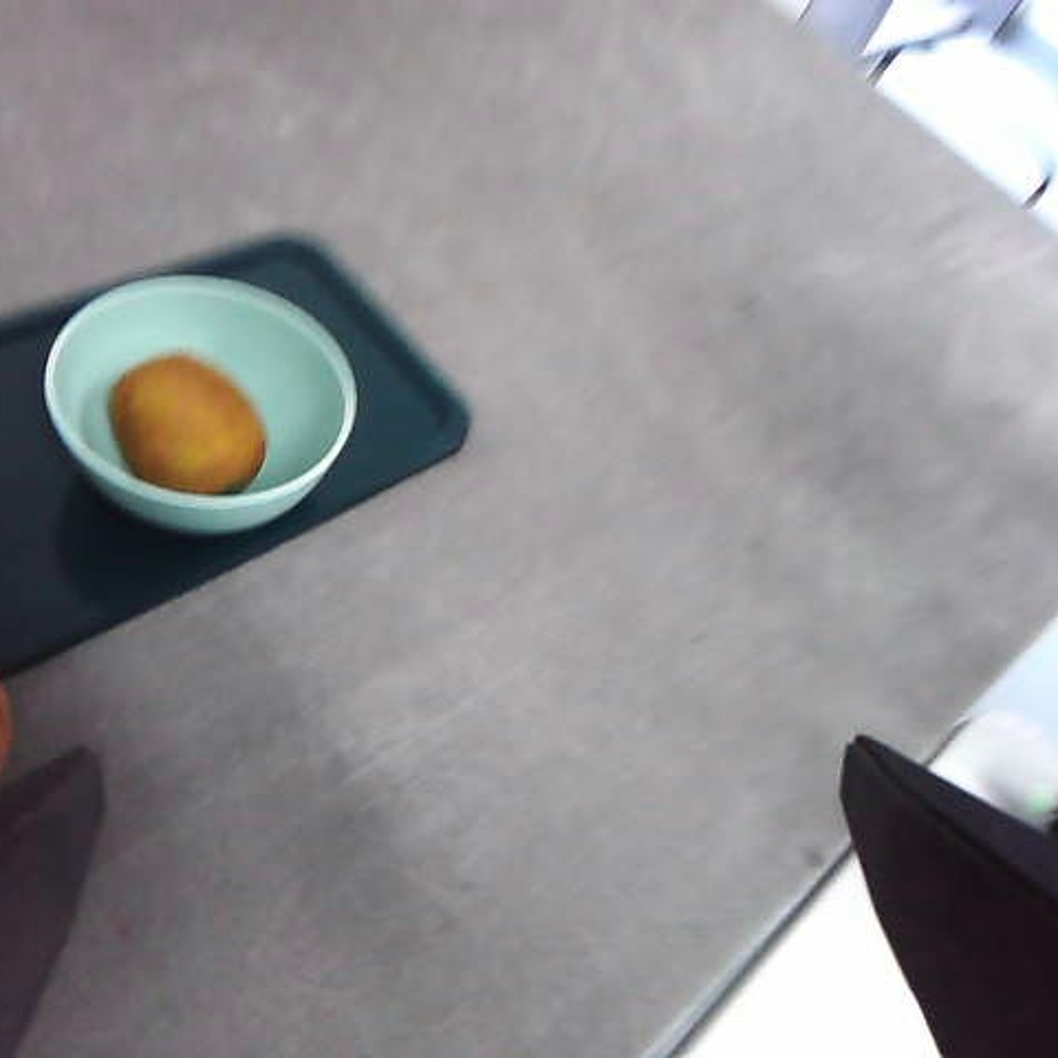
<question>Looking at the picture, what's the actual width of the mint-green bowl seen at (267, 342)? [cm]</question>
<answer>Best guess: 12.4 centimetres.</answer>
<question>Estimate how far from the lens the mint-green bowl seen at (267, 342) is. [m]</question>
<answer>It's about 0.458 metres away.</answer>
